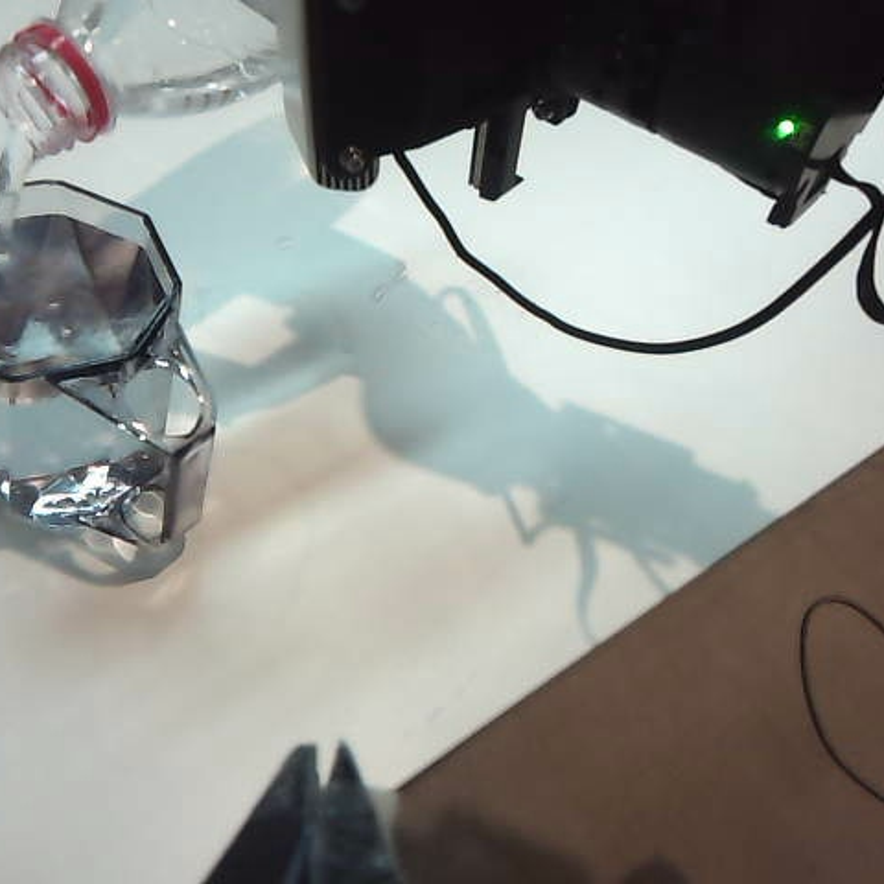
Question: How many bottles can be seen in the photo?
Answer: There is one bottle.

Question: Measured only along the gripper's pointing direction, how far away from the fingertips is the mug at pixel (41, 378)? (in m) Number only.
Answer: 0.139

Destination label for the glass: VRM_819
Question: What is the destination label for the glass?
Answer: The glass's destination label is VRM_819.

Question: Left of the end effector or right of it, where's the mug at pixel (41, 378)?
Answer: left

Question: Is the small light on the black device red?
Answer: No, it's green.

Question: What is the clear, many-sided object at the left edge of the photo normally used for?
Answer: Holding drinks.

